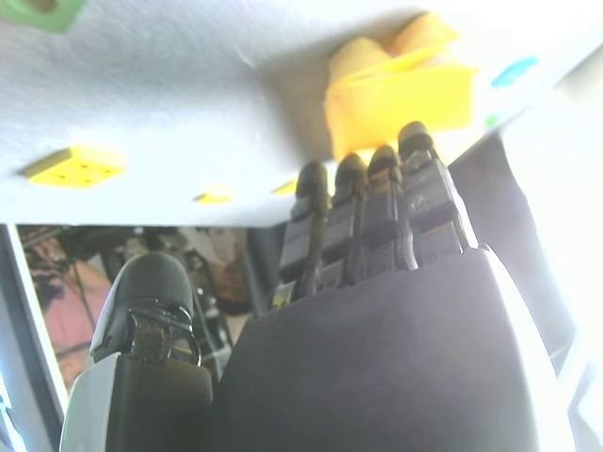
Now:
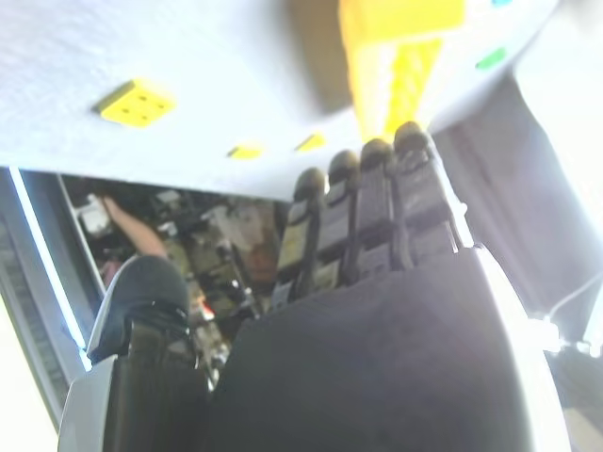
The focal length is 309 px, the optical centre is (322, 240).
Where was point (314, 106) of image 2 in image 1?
[294, 159]
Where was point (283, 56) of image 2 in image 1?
[260, 124]
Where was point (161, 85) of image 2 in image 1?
[108, 151]
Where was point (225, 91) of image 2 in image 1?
[190, 153]
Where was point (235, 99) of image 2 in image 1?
[202, 158]
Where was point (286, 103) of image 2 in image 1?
[263, 159]
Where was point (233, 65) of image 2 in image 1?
[199, 133]
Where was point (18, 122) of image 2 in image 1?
out of view
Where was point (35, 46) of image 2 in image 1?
out of view
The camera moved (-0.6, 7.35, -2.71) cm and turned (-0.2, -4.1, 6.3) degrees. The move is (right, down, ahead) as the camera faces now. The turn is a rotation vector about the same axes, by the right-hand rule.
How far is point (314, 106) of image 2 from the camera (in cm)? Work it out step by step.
In image 1: (294, 159)
Lens distortion: small
Corrected for the turn = (294, 159) rotated by (0.2, 4.1, -6.3) degrees = (307, 161)
Disparity in y = 161 - 106 = 55 px
Pixels from centre = 161 - 240 = -79 px
Depth = (focal length * move down - pixels from centre * move ahead) / disparity = (309 * 7.35 - (-79) * (-2.71)) / 55 = (2271.15 - 214.09) / 55 = 2057.06 / 55 = 37.4 cm
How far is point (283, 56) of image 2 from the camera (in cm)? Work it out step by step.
In image 1: (260, 124)
Lens distortion: small
Corrected for the turn = (260, 124) rotated by (0.2, 4.1, -6.3) degrees = (270, 131)
Disparity in y = 131 - 56 = 75 px
Pixels from centre = 131 - 240 = -109 px
Depth = (focal length * move down - pixels from centre * move ahead) / disparity = (309 * 7.35 - (-109) * (-2.71)) / 75 = (2271.15 - 295.39) / 75 = 1975.76 / 75 = 26.3 cm
